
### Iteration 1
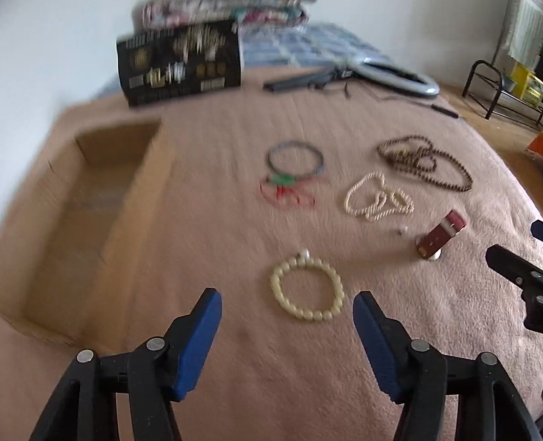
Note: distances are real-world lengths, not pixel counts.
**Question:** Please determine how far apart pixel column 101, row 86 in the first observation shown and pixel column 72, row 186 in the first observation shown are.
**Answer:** about 57.6 cm

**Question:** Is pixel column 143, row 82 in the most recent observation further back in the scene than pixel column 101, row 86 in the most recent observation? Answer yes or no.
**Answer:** no


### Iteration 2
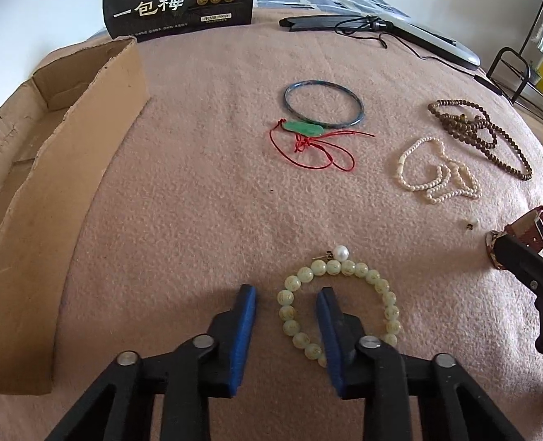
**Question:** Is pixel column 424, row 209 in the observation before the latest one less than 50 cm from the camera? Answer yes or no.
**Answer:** yes


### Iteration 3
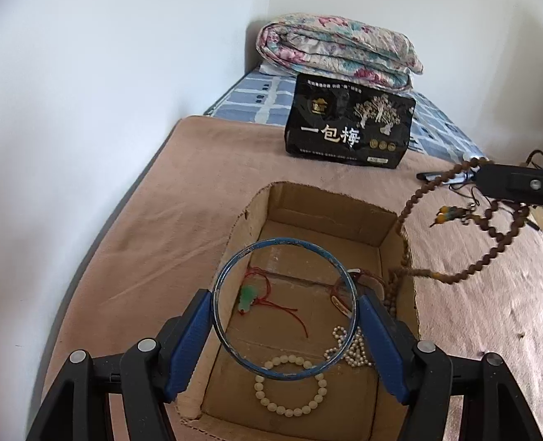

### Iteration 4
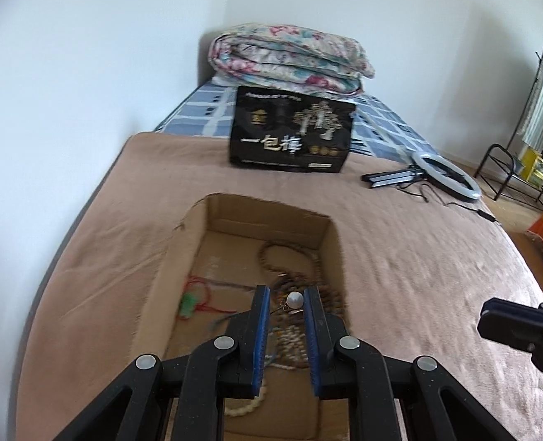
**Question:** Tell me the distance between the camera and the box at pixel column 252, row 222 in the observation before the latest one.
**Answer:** about 27.3 cm

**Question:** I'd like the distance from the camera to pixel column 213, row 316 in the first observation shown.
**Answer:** about 10.2 cm

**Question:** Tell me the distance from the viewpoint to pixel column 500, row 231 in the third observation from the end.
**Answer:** about 13.9 cm

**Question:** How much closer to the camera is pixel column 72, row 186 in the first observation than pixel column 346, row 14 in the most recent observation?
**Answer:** 81.7 cm

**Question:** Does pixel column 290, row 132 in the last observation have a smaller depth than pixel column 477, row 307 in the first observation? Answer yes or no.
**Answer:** no

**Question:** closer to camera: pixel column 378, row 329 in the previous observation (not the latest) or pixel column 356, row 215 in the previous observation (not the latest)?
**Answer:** pixel column 378, row 329 in the previous observation (not the latest)

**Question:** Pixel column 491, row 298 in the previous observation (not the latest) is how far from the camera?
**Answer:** about 25.5 cm

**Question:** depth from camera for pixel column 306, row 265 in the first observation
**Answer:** about 21.9 cm

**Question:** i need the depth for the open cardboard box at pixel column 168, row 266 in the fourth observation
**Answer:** about 22.9 cm

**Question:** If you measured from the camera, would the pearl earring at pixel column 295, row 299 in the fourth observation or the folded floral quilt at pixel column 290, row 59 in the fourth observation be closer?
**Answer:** the pearl earring

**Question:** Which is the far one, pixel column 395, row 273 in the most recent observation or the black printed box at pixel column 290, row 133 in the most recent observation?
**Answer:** the black printed box at pixel column 290, row 133 in the most recent observation

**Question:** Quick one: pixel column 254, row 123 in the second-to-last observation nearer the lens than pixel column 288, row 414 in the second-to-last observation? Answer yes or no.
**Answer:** no

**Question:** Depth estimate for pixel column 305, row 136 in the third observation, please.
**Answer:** about 42.1 cm

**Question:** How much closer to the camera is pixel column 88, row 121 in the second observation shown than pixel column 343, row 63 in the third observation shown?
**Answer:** 78.8 cm

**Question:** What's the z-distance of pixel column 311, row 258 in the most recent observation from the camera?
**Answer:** about 32.2 cm

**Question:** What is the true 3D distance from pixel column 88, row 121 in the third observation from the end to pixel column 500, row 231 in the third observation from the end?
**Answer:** about 29.6 cm

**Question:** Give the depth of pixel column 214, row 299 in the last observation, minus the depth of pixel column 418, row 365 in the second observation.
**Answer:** 19.6 cm

